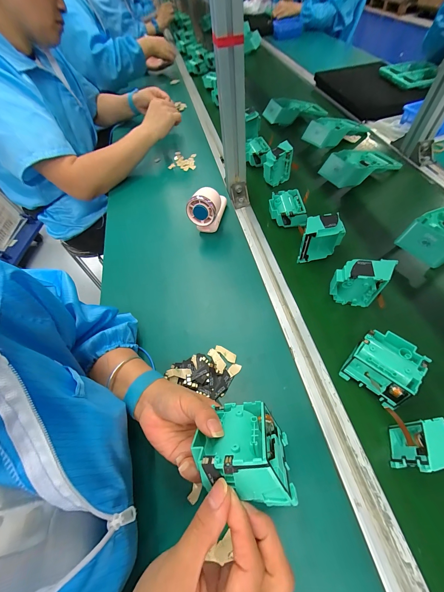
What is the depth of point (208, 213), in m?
0.47
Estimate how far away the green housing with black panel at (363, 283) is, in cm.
37.3
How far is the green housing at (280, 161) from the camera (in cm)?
55.6
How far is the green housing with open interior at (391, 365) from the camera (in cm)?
31.8
